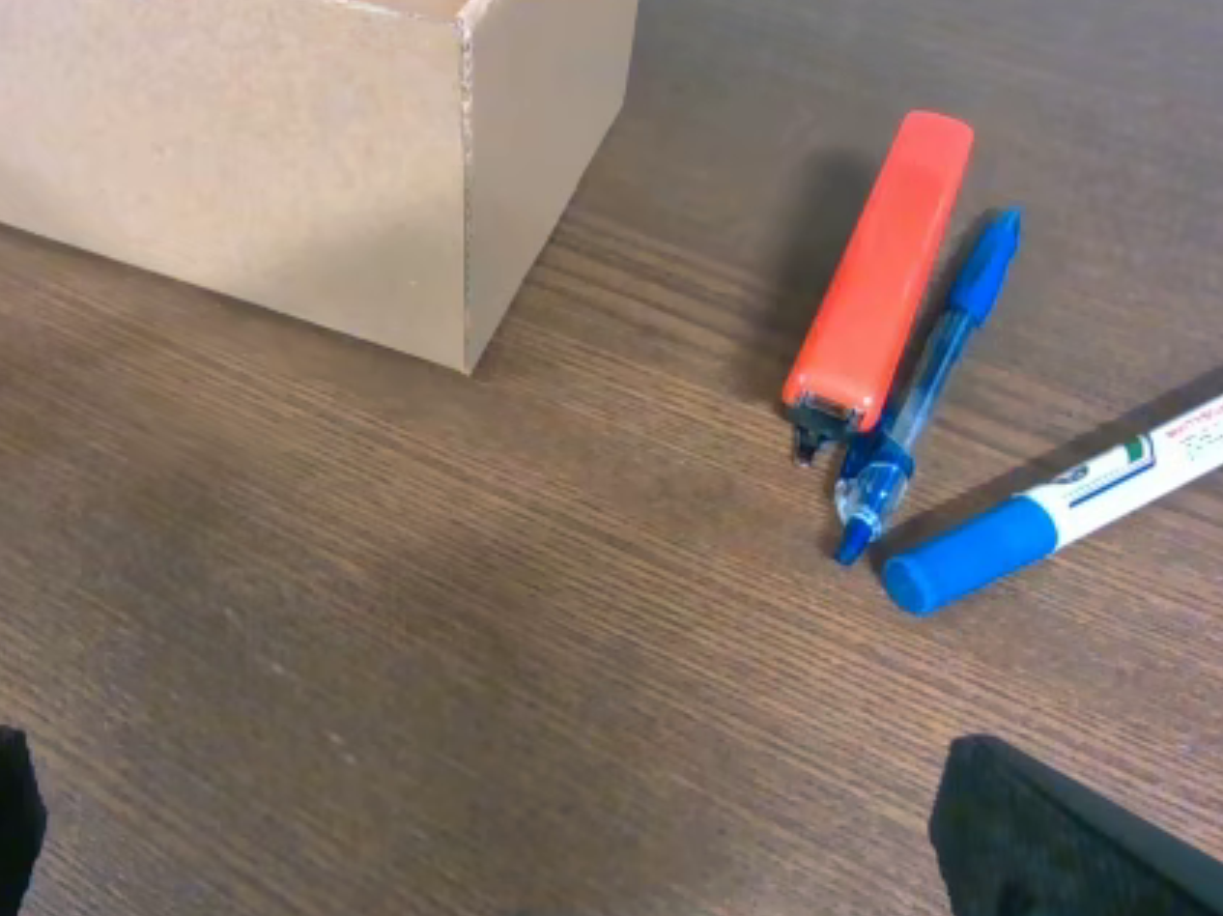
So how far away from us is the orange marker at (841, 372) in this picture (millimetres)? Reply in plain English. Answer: The estimated depth of the orange marker at (841, 372) from the camera is 222 mm.
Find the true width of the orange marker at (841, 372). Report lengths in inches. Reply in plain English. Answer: The width of the orange marker at (841, 372) is 0.8 in.
